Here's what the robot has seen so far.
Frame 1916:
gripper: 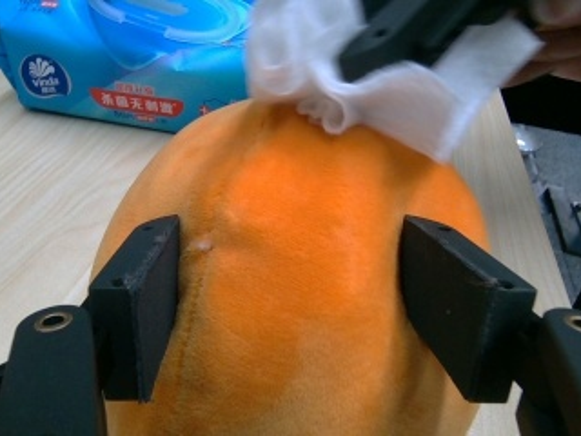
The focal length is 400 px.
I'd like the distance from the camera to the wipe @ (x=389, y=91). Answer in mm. About 98 mm
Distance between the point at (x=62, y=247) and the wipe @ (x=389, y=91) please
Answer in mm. About 169 mm
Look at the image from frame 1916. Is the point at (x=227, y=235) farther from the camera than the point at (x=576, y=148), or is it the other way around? The point at (x=576, y=148)
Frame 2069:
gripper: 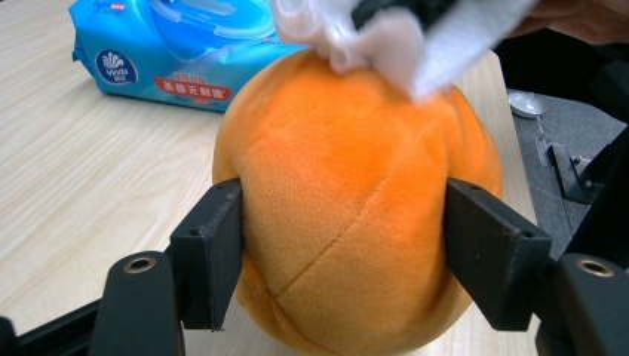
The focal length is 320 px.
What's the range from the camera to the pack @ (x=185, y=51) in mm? About 225 mm
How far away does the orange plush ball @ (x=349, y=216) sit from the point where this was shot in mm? About 76 mm
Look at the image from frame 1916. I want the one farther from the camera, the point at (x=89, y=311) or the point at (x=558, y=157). The point at (x=558, y=157)
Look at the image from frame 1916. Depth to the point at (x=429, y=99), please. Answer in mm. About 100 mm
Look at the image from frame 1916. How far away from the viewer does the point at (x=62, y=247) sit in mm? About 186 mm
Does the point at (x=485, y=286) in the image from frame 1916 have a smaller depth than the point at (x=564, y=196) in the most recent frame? Yes
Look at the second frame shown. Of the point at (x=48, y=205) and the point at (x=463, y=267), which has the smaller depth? The point at (x=463, y=267)
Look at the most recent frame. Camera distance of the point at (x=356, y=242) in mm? About 75 mm
